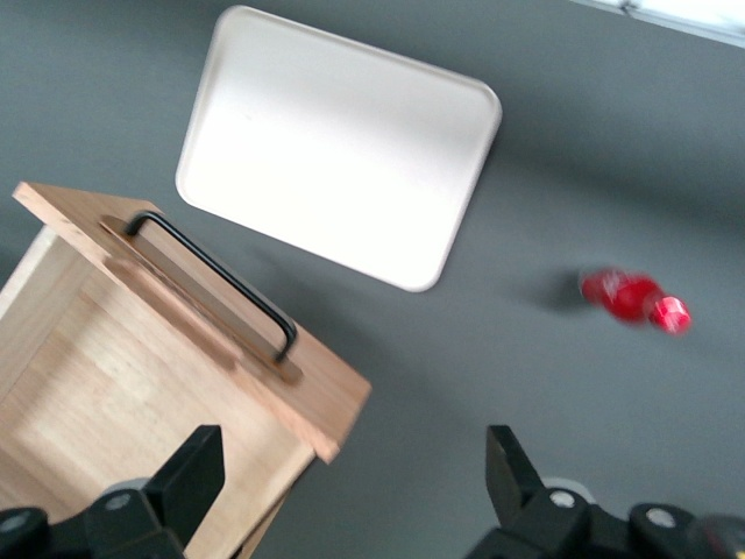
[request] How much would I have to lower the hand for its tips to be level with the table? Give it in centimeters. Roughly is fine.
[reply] The tips are 45 centimetres up.
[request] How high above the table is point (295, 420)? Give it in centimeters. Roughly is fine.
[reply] Its height is 30 centimetres.
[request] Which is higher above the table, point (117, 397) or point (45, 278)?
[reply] Point (45, 278) is higher.
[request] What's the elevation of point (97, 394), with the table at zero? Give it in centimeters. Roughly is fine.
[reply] It's 20 centimetres up.
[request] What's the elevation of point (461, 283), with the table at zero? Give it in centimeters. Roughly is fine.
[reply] It's 0 centimetres up.
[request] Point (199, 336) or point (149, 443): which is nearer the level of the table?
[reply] It's point (149, 443).
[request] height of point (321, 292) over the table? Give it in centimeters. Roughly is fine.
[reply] It's 0 centimetres up.
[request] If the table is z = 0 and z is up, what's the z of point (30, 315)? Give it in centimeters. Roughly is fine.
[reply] Its height is 23 centimetres.
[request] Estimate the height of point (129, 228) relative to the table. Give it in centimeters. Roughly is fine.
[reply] It's 26 centimetres up.
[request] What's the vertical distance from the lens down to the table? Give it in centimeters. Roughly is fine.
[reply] The camera is at 60 centimetres.
